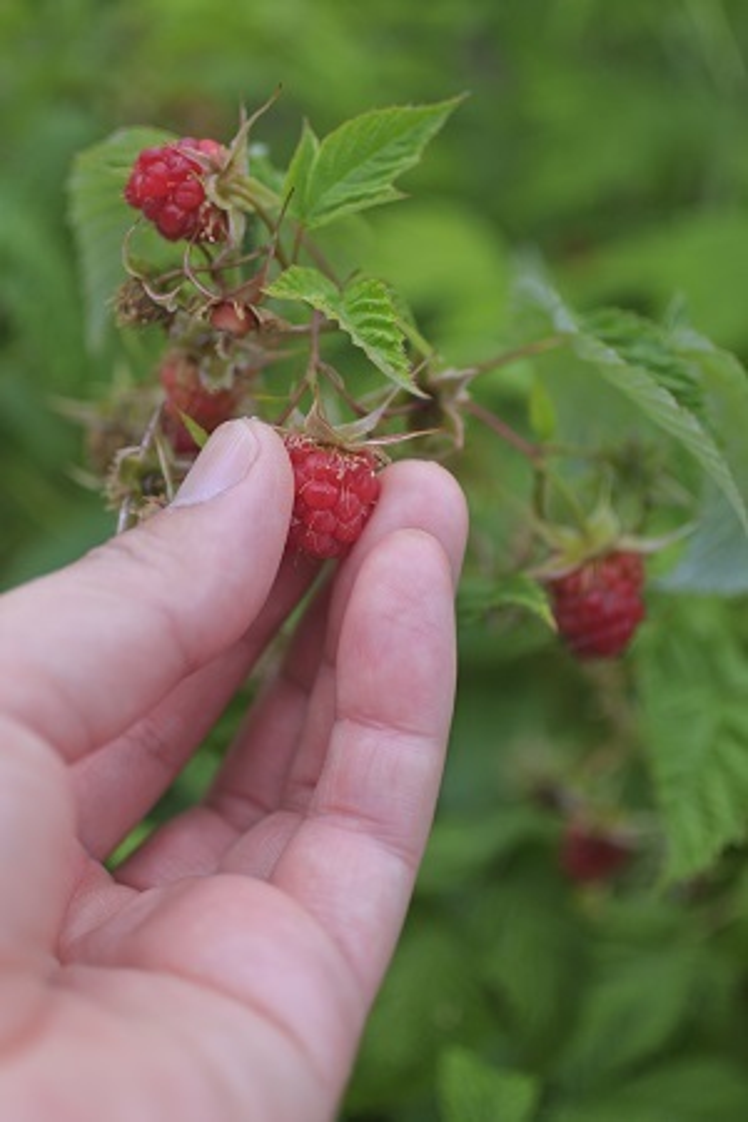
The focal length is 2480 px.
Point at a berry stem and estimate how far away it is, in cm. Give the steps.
Location: (517, 355)
Edge pixels: (467, 372), (564, 337)
Apparent size = √((564 - 467)² + (372 - 337)²) = 103 px
True size ≈ 1.6 cm
Depth = focal length × true size / apparent size = 2480 × 1.6 / 103 = 38.5 cm
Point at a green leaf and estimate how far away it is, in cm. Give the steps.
Location: (105, 218)
Edge pixels: (91, 345), (115, 133)
Apparent size = √((115 - 91)² + (345 - 133)²) = 213 px
True size ≈ 3.4 cm
Depth = focal length × true size / apparent size = 2480 × 3.4 / 213 = 39.6 cm
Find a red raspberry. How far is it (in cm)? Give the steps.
Location: (330, 494)
Edge pixels: (327, 557), (332, 445)
Apparent size = √((332 - 327)² + (557 - 445)²) = 112 px
True size ≈ 1.6 cm
Depth = focal length × true size / apparent size = 2480 × 1.6 / 112 = 35.4 cm
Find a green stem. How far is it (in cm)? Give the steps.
Location: (504, 432)
Edge pixels: (462, 402), (542, 460)
Apparent size = √((542 - 462)² + (460 - 402)²) = 99 px
True size ≈ 1.5 cm
Depth = focal length × true size / apparent size = 2480 × 1.5 / 99 = 37.6 cm
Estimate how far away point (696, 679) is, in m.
0.432
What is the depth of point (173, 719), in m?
0.393
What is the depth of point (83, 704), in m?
0.320
